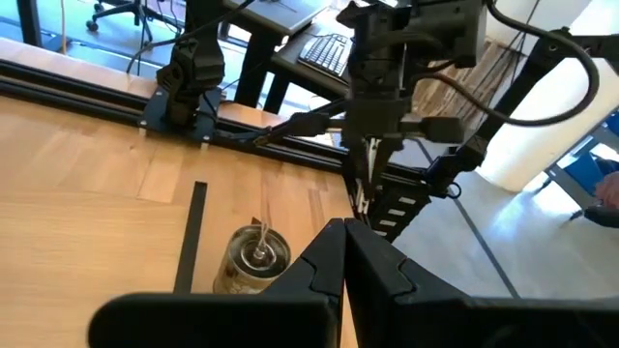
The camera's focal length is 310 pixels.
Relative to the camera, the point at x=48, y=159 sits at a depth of 45 cm.
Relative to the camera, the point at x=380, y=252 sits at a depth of 8 cm.
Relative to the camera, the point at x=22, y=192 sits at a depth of 25 cm.
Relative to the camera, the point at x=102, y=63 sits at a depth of 208 cm.
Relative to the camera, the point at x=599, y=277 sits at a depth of 262 cm.
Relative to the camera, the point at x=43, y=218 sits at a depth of 24 cm.
